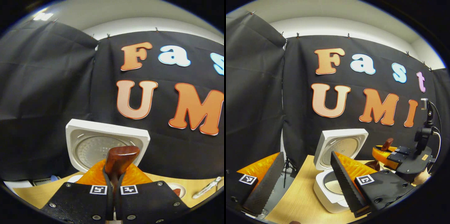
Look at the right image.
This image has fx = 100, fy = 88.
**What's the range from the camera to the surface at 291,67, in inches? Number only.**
30.0

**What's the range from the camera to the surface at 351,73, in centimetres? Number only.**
79.0

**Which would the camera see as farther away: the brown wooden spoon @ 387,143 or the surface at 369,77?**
surface at 369,77

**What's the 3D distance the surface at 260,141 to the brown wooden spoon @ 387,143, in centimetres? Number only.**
74.2

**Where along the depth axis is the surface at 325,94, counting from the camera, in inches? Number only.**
31.4

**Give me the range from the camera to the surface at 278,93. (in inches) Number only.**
28.5

